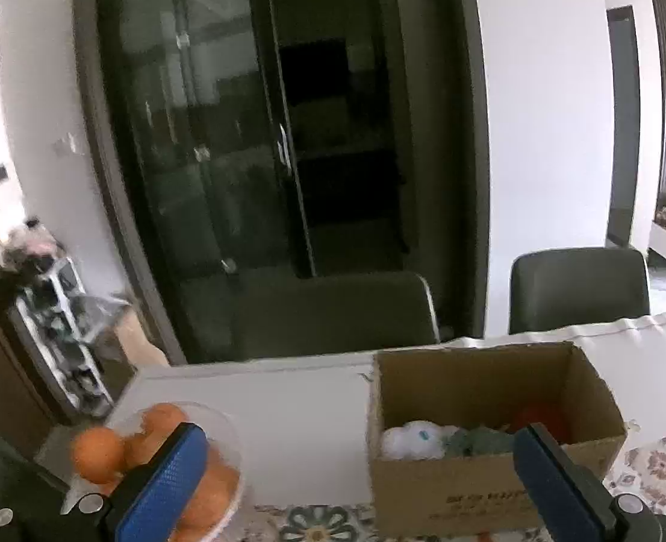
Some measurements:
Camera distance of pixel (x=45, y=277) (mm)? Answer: ~1296 mm.
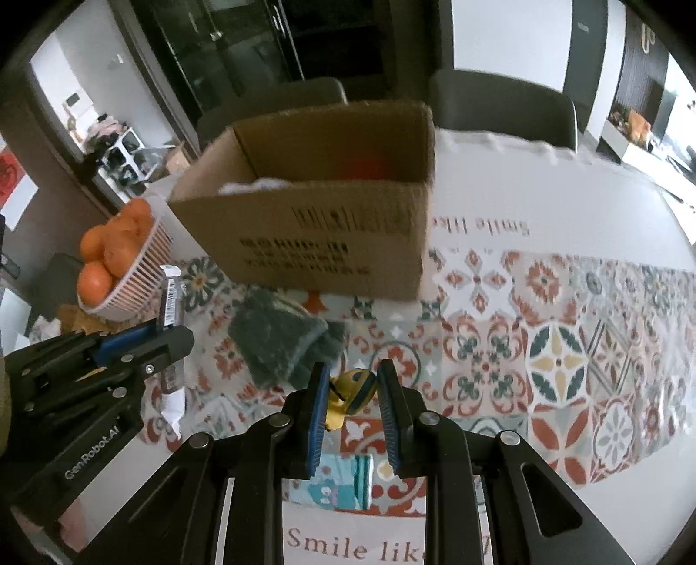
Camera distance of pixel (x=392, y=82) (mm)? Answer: ~1115 mm.
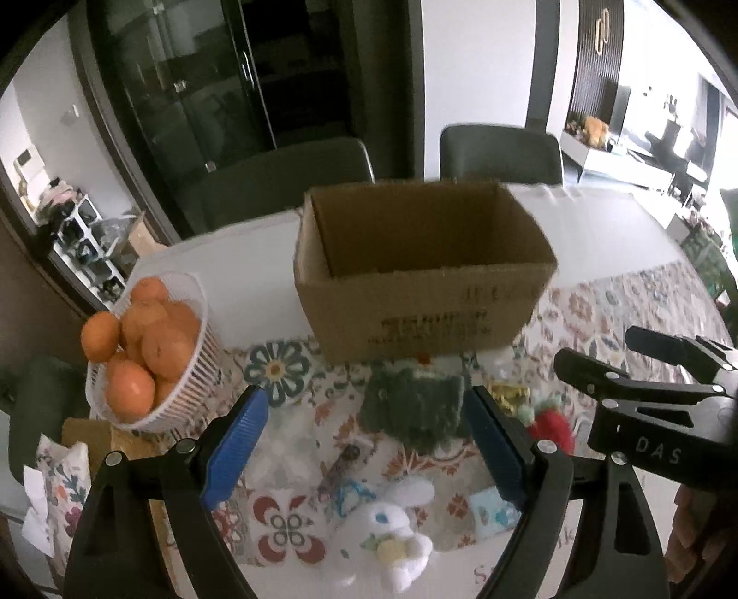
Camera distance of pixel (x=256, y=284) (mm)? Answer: ~437 mm.
